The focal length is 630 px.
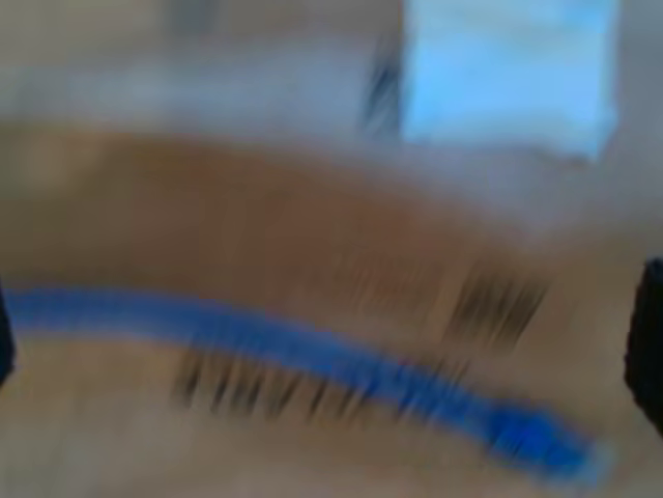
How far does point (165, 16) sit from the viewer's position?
0.29 m

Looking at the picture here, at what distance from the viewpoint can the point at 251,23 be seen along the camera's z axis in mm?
293

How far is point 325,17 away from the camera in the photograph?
29.5 cm

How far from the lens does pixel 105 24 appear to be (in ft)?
0.95

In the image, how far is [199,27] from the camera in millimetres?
293

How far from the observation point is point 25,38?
28.9cm

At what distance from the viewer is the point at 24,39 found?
11.38 inches

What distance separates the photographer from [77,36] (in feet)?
0.95

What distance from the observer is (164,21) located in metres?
0.29
